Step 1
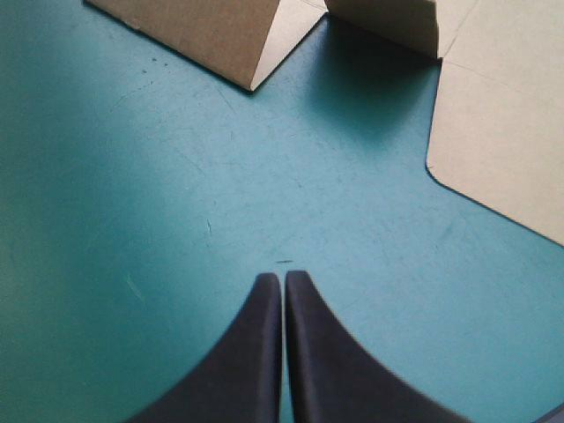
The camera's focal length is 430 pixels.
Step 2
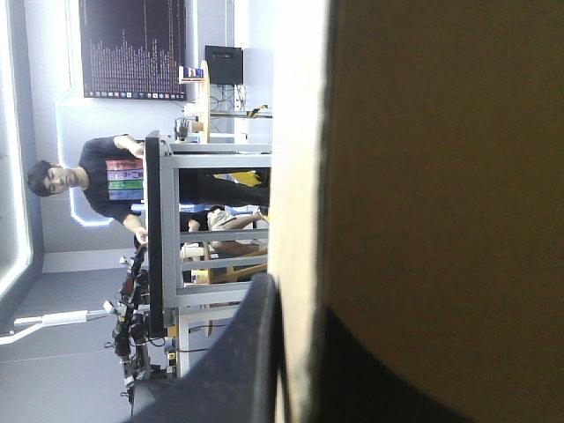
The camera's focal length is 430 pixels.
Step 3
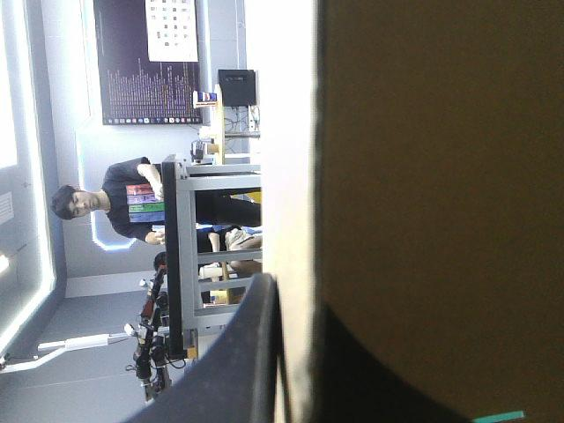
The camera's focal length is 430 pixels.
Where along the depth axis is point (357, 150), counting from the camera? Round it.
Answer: About 8 centimeters.
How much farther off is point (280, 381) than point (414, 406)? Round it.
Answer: About 4 centimeters.
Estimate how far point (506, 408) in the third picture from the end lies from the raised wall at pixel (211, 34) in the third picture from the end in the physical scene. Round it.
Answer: About 30 centimeters.
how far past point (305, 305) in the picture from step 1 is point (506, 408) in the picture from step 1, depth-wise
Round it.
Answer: About 13 centimeters.
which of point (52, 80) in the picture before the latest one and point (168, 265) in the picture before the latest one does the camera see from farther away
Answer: Point (52, 80) in the picture before the latest one.
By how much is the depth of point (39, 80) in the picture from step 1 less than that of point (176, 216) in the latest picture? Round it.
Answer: 169 centimeters.
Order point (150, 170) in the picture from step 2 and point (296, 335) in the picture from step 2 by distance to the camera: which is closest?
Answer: Point (296, 335) in the picture from step 2.
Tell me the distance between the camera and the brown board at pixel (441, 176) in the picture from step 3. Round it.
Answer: About 8 centimeters.
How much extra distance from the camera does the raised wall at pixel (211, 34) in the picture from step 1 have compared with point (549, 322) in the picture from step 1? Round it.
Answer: About 8 centimeters.
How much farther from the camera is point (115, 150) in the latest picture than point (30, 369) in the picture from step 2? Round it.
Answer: 164 centimeters.
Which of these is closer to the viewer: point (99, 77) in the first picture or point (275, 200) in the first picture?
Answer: Point (275, 200) in the first picture.
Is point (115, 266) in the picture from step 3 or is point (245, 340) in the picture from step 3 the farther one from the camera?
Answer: Point (115, 266) in the picture from step 3.
